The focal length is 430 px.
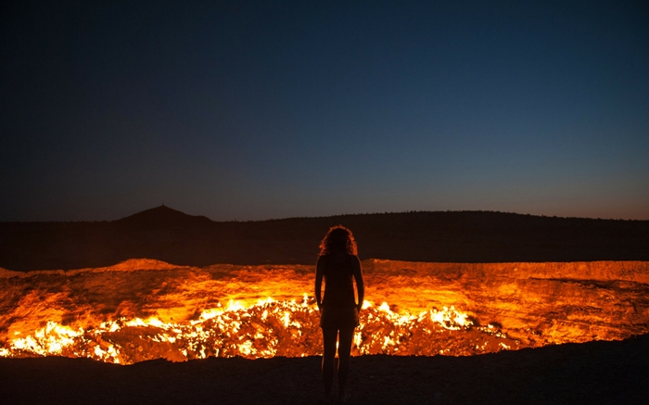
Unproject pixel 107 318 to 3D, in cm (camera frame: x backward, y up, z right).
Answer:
(-807, -217, -407)

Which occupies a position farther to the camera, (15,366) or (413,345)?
(413,345)

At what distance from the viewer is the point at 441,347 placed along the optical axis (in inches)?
304

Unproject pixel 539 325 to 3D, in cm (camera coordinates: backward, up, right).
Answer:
(-773, -221, 385)

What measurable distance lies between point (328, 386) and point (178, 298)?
5.52 m

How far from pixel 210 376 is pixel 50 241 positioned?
12622mm

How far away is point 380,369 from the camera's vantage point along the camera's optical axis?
4523 mm

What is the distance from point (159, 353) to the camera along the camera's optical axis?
311 inches

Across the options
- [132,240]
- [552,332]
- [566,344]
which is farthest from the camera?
[132,240]

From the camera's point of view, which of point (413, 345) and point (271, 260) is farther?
point (271, 260)

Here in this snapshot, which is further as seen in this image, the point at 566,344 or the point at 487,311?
the point at 487,311

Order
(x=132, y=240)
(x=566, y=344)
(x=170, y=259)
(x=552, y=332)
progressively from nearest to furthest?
(x=566, y=344) → (x=552, y=332) → (x=170, y=259) → (x=132, y=240)

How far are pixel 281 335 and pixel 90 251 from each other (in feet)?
21.0

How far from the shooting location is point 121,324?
26.5 ft

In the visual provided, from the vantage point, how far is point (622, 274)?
304 inches

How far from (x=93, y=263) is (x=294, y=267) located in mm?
4503

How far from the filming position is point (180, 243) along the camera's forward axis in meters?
13.1

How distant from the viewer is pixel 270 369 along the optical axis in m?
4.62

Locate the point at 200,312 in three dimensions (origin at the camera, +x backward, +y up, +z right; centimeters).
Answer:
(-841, -215, -242)

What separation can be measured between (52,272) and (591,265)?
33.2 feet

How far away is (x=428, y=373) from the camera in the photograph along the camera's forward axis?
437 cm

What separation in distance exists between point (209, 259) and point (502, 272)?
20.8 feet

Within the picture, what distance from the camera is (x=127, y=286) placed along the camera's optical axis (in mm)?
8383
